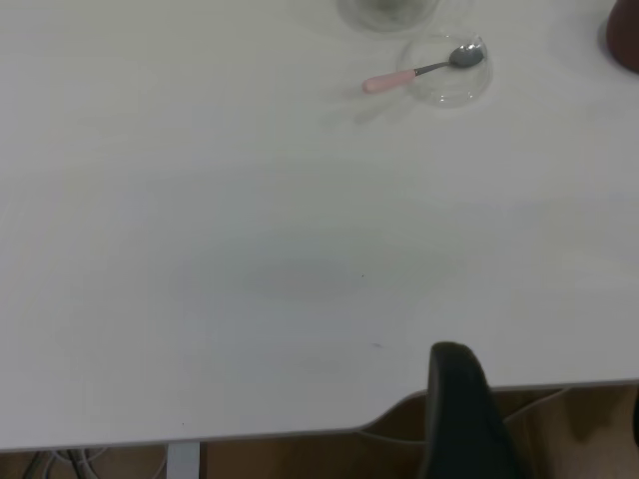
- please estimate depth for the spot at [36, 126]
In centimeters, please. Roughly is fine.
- 56 cm
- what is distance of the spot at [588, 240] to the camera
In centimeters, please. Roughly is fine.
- 51 cm
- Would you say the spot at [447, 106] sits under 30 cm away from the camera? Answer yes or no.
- No
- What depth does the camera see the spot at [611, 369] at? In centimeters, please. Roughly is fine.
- 47 cm
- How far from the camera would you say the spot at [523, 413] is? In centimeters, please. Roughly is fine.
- 122 cm
